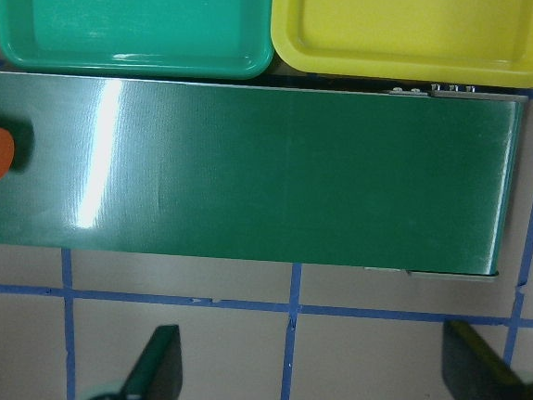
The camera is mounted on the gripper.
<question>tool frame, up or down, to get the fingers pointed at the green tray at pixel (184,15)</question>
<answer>up</answer>
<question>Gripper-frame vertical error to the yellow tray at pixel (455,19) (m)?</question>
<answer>0.177m up</answer>
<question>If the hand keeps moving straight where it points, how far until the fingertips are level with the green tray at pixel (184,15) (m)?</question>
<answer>about 0.267m</answer>
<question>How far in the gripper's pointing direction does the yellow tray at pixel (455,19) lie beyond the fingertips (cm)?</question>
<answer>about 26.2cm</answer>
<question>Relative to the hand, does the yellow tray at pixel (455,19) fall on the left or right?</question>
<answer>right</answer>
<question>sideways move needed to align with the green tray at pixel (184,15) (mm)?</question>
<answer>101mm to the left</answer>
